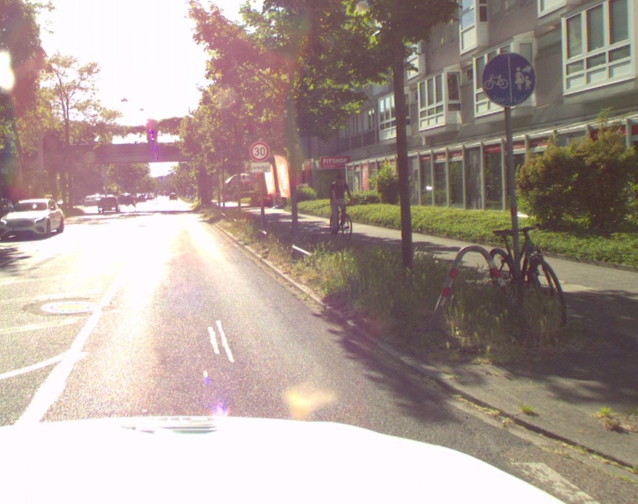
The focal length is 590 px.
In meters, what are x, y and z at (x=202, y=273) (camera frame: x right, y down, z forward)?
(-2.35, 0.44, 11.52)

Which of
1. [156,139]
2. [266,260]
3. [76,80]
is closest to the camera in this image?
[266,260]

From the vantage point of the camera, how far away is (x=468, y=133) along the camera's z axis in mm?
27462

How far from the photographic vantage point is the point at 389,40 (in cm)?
801

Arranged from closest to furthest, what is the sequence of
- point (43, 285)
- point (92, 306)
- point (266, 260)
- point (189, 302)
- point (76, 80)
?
point (92, 306), point (189, 302), point (43, 285), point (266, 260), point (76, 80)

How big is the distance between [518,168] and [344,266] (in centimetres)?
569

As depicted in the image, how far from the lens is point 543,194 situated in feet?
43.0

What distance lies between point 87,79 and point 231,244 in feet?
111

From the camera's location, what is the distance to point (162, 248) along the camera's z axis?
1669 cm

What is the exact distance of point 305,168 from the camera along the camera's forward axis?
1770 inches

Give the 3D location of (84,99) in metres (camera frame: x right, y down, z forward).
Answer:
(-21.28, -13.67, 49.44)

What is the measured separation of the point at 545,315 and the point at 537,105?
59.4ft

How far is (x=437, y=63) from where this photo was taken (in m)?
30.0

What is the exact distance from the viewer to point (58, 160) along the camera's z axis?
40678 millimetres

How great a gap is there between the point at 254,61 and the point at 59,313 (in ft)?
25.1

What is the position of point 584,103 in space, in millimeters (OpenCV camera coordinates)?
(7752, -4631, 20538)

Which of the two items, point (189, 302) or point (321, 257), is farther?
point (321, 257)

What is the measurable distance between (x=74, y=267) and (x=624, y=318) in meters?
9.37

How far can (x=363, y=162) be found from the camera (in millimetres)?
35392

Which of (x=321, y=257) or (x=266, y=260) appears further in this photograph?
(x=266, y=260)

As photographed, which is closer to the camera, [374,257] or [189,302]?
[189,302]

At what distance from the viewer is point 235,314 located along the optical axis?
7684 millimetres

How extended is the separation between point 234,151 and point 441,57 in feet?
36.1
